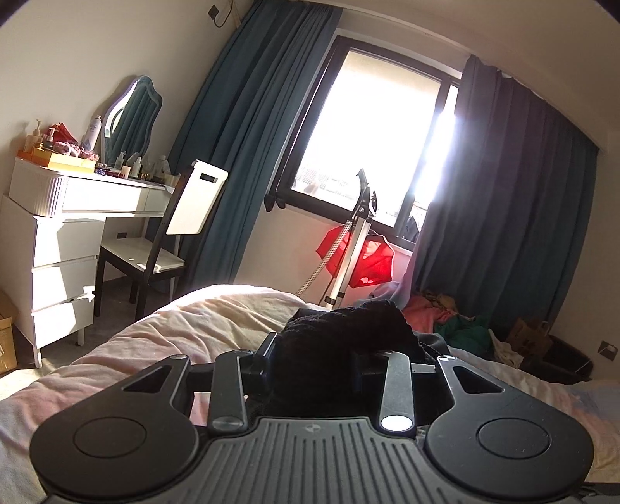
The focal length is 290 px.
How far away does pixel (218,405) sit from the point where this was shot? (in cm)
6.7 cm, roughly.
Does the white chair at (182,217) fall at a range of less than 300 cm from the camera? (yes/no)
yes
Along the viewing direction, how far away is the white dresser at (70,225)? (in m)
It's roughly 0.802 m from the lens.
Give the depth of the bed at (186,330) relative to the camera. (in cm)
Depth: 43.7 cm.
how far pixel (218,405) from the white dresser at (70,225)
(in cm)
My estimate is 118.5 cm.
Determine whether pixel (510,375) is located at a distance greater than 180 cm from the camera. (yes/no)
no
